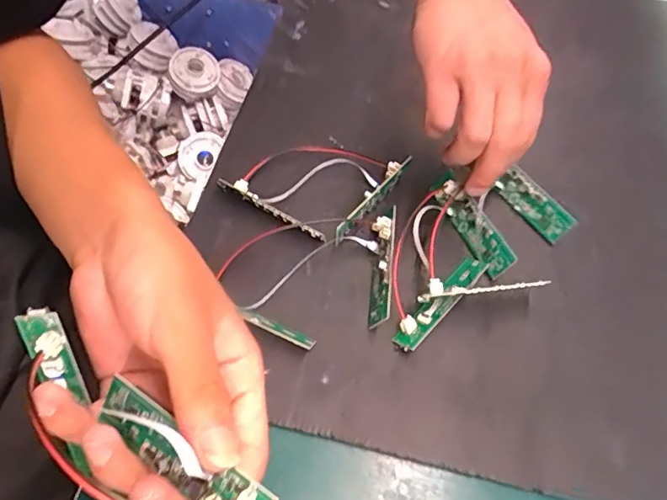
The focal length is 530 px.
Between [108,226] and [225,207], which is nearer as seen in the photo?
[108,226]

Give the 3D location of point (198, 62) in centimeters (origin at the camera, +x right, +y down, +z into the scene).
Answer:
(-19.0, -26.3, 74.3)

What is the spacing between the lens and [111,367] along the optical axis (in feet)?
0.791

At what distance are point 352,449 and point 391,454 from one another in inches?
0.87

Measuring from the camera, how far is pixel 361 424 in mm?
303

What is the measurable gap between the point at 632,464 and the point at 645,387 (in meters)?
0.045

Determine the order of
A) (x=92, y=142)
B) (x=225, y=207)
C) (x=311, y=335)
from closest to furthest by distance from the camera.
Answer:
1. (x=92, y=142)
2. (x=311, y=335)
3. (x=225, y=207)

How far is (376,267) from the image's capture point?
1.148 feet

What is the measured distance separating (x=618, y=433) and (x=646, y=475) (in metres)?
0.025

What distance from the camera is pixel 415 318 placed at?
1.078 feet

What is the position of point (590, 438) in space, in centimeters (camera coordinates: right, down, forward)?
(14.9, 10.9, 30.6)

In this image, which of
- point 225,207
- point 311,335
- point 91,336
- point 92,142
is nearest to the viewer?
point 91,336

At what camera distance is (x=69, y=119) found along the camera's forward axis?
12.02 inches

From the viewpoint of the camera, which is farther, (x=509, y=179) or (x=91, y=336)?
(x=509, y=179)

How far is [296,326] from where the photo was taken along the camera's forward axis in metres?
0.333

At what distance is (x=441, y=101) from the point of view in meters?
0.311

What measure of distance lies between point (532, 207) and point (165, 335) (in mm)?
270

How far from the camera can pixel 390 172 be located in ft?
1.211

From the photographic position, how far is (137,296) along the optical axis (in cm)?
21.3

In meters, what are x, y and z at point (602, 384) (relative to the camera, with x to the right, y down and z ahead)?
(0.163, 0.081, 0.320)

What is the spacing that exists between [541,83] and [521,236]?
0.106m

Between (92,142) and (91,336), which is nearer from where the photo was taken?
(91,336)

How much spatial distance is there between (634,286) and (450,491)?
16.9cm
